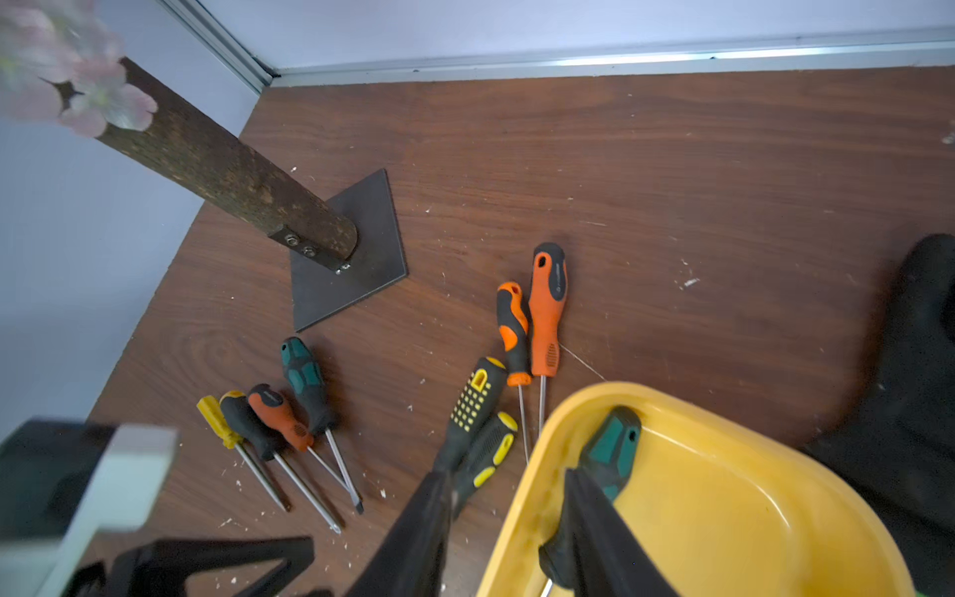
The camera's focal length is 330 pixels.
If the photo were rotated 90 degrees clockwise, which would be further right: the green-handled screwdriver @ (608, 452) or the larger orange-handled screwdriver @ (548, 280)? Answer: the larger orange-handled screwdriver
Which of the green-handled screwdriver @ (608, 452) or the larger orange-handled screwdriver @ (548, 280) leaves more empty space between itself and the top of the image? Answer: the green-handled screwdriver
